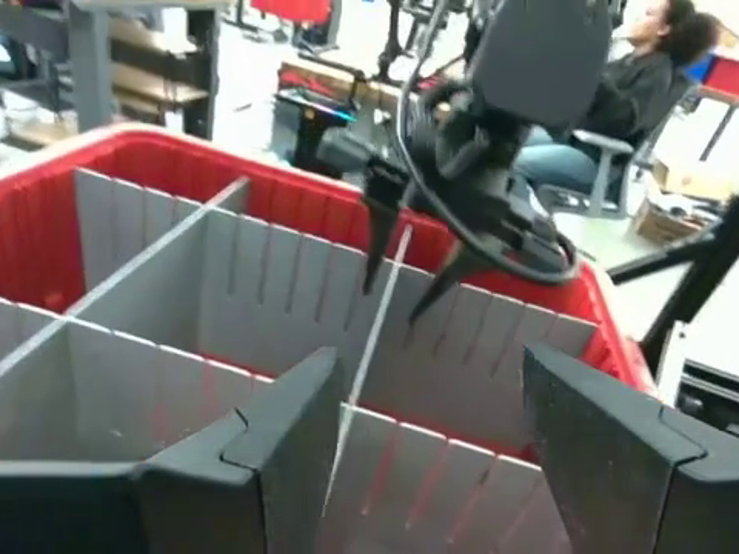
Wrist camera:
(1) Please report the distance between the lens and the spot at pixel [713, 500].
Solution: 50 mm.
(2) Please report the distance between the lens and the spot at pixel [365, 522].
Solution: 349 mm.
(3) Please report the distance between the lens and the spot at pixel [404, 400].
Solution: 513 mm.
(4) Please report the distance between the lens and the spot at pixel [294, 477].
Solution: 70 mm.
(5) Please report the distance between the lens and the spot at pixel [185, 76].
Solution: 1687 mm.
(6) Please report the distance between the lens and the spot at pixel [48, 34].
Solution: 1757 mm.
